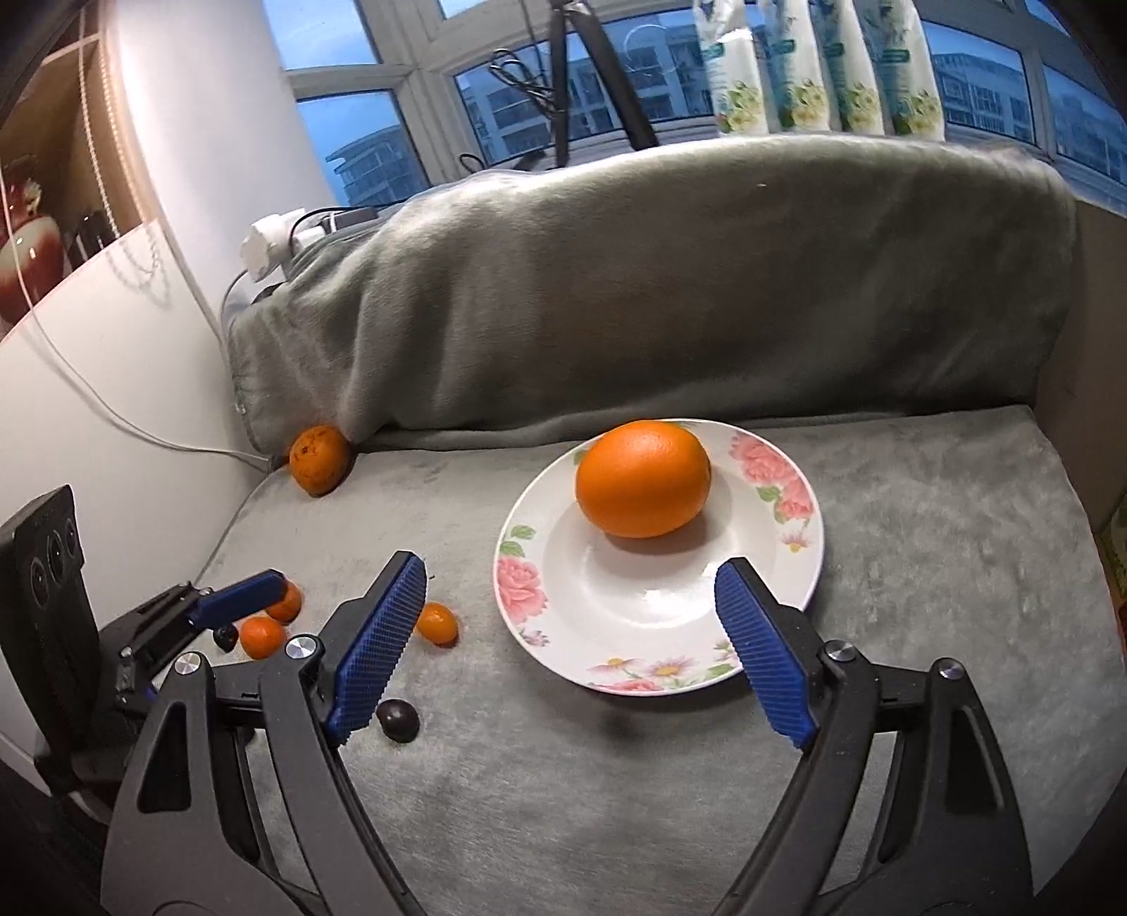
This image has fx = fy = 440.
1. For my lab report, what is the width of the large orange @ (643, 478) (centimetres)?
7.5 cm
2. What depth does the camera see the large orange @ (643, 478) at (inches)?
8.7 in
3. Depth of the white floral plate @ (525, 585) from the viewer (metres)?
0.231 m
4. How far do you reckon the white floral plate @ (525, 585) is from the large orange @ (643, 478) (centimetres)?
8.7 cm
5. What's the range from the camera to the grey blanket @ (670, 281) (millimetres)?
251 mm
